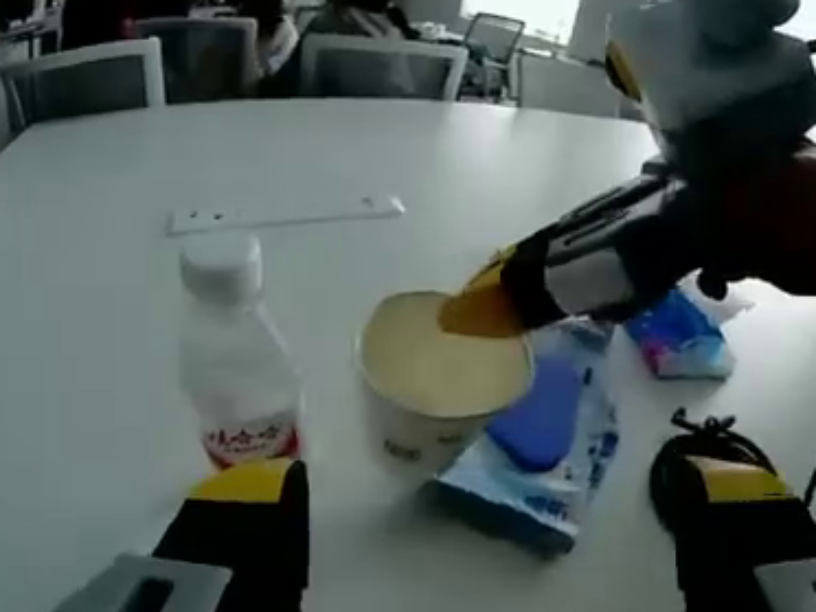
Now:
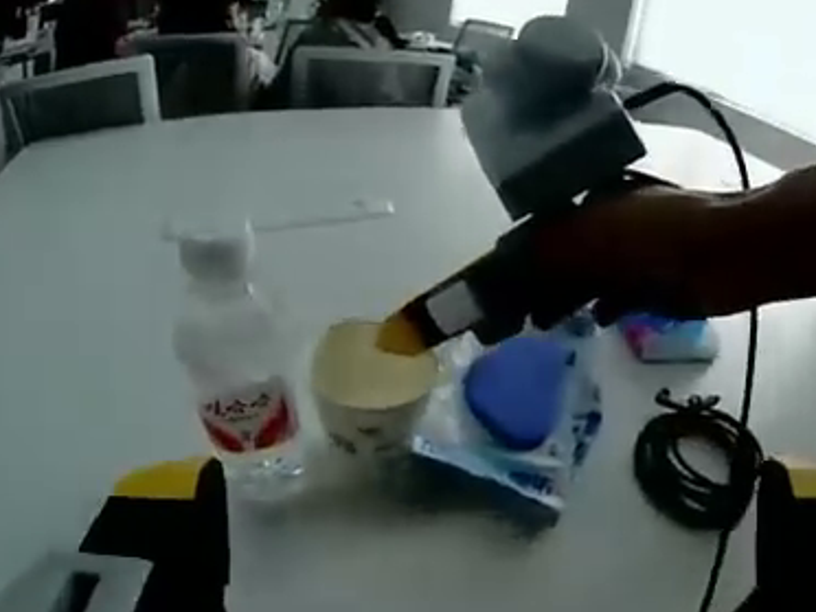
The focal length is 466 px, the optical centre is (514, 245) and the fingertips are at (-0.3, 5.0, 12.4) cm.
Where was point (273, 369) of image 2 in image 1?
[280, 399]
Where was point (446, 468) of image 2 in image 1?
[461, 494]
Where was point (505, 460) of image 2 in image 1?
[521, 484]
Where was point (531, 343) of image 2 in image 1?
[547, 360]
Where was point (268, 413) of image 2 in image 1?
[277, 444]
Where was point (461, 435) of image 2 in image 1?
[477, 458]
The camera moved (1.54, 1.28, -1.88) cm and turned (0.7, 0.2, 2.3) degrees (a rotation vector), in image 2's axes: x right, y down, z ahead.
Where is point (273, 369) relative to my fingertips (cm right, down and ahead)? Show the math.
Match in image 1: (280, 399)
Lens distortion: too large to triangulate
Depth by eye ≈ 18.4 cm
Right of the camera ≈ -10.9 cm
Down from the camera ≈ 5.6 cm
From the fingertips = (right, down, depth) - fingertips = (-10.9, 5.6, 18.4) - (-0.3, 5.0, 12.4) = (-10.6, 0.6, 6.0) cm
Would the fingertips close on that exact spot? no
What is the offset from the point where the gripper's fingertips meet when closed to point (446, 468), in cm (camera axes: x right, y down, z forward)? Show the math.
Match in image 1: (461, 494)
Lens distortion: too large to triangulate
Depth by eye ≈ 27.1 cm
Right of the camera ≈ -4.4 cm
Down from the camera ≈ 14.2 cm
From the fingertips = (right, down, depth) - fingertips = (-4.4, 14.2, 27.1) - (-0.3, 5.0, 12.4) = (-4.1, 9.2, 14.7) cm
Would the fingertips close on that exact spot? no
